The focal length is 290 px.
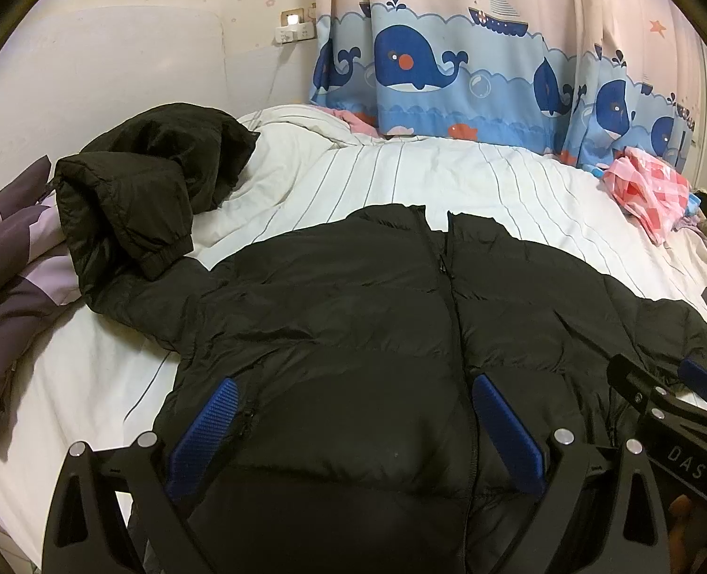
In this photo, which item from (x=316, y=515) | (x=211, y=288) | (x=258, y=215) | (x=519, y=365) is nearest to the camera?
(x=316, y=515)

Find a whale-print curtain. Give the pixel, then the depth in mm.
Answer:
(448, 77), 654 mm

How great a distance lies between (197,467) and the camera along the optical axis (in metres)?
0.07

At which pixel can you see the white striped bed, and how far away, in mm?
[448,180], 573 mm

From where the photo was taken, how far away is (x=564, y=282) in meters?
0.29

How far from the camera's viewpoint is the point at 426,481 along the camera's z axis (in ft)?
0.41

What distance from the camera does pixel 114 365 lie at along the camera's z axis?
21.8 centimetres

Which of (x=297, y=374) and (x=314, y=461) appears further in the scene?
(x=297, y=374)

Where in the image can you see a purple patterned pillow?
(11,274)

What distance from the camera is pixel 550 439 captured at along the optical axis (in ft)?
0.20

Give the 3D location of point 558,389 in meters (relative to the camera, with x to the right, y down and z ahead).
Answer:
(0.156, 0.076, 0.168)

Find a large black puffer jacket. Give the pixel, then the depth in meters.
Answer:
(354, 321), 0.227 meters

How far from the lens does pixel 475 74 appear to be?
24.84 inches

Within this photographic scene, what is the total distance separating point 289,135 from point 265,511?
721mm

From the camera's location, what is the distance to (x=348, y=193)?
1.842 ft

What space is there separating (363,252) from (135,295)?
0.821 ft

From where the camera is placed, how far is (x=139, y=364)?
0.782 ft

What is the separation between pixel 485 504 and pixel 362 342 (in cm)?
14.3

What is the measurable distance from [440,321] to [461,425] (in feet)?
0.34

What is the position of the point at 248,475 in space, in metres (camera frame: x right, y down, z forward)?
(-0.058, 0.103, 0.126)

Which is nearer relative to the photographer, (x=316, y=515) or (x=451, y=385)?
(x=316, y=515)
